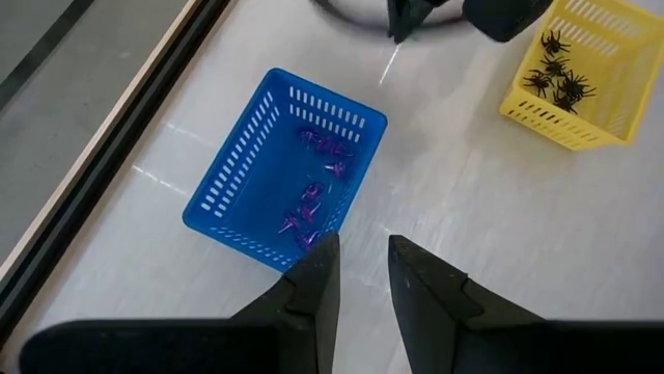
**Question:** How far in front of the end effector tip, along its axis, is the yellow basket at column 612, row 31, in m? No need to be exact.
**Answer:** Approx. 0.29 metres.

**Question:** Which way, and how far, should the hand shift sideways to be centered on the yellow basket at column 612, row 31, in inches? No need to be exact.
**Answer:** From here, 11 inches right.

